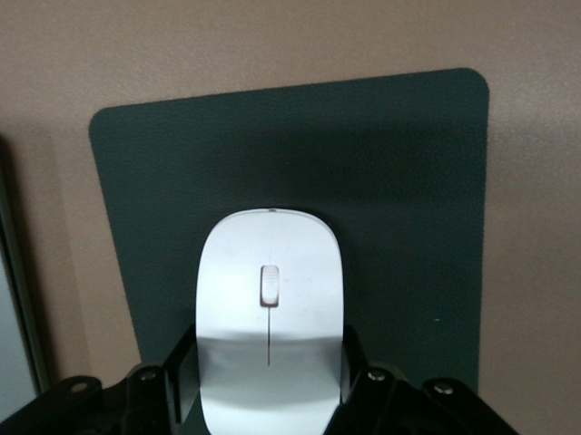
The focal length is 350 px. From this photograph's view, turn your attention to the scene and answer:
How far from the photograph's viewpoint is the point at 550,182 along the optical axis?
144 millimetres

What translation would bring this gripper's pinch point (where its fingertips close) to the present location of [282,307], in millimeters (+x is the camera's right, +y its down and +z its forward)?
(6, -30, -35)

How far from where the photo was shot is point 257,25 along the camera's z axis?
0.441ft

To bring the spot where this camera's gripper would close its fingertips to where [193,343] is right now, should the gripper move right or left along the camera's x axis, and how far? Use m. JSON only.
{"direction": "left", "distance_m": 0.030}

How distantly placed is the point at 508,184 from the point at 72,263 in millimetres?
196

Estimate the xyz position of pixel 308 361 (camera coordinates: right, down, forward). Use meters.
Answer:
(0.006, 0.053, 0.132)

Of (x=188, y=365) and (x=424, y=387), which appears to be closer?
(x=424, y=387)

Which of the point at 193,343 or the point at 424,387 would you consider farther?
the point at 193,343

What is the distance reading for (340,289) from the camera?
0.130 meters

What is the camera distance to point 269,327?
130 millimetres

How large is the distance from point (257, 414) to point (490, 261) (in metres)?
0.118

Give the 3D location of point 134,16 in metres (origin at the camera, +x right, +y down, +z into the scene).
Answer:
(-0.061, -0.080, 0.135)

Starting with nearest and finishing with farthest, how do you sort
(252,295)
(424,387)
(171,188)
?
(424,387), (252,295), (171,188)

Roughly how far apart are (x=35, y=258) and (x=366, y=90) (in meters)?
0.165

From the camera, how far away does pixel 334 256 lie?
0.426 ft

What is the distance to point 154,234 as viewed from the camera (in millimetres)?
156

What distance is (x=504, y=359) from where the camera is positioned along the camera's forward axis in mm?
165

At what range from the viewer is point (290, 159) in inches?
5.73

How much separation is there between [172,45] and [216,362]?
12.4 cm

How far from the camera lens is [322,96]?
0.456 ft

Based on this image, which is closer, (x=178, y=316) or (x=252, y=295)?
(x=252, y=295)

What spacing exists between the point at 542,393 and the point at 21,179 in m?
0.260

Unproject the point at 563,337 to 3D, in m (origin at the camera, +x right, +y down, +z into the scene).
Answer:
(0.124, 0.054, 0.161)

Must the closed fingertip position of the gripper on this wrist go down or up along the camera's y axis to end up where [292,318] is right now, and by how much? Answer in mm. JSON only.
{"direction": "up", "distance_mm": 26}

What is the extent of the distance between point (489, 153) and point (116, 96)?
0.505 feet

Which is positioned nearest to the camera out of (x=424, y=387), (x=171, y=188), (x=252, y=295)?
(x=424, y=387)

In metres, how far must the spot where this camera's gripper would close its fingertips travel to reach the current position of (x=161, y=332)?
0.054
